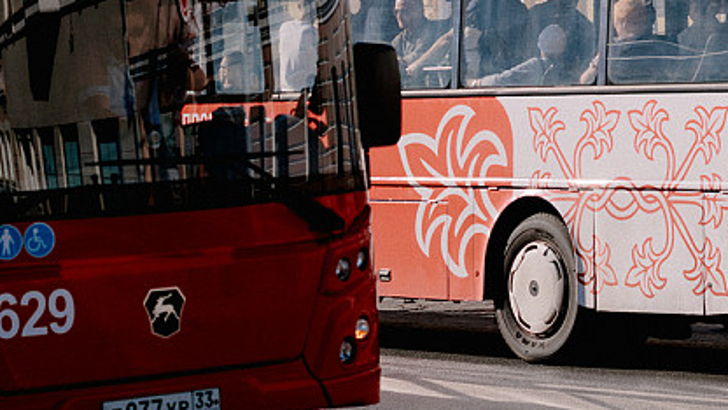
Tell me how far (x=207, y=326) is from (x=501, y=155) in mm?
5604

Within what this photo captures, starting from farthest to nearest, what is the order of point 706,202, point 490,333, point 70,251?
point 490,333
point 706,202
point 70,251

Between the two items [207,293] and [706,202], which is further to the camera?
[706,202]

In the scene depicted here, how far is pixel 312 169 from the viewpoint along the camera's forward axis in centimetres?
855

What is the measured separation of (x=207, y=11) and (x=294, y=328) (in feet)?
4.09

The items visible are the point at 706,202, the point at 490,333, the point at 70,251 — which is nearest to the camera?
the point at 70,251

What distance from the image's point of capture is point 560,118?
43.7 feet

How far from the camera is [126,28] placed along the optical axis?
8.07 metres

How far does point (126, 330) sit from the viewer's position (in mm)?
8079

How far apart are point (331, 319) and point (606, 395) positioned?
3.54 metres

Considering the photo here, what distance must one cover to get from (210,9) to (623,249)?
208 inches

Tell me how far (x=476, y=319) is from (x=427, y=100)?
2.97 m

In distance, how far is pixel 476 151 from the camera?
13.8 metres

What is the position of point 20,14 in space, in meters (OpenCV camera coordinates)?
(-1.21, -0.67, 7.92)

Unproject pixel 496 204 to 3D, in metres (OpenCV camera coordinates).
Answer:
(0.81, -0.01, 13.68)

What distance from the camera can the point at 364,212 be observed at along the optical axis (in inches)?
348

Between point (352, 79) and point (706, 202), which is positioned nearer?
point (352, 79)

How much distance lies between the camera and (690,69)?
12.7m

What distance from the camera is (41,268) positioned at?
7.91 metres

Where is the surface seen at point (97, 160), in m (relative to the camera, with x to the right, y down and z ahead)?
(-0.95, -0.16, 8.01)

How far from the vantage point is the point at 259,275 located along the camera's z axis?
27.4 ft

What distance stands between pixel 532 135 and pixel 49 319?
5.97 m
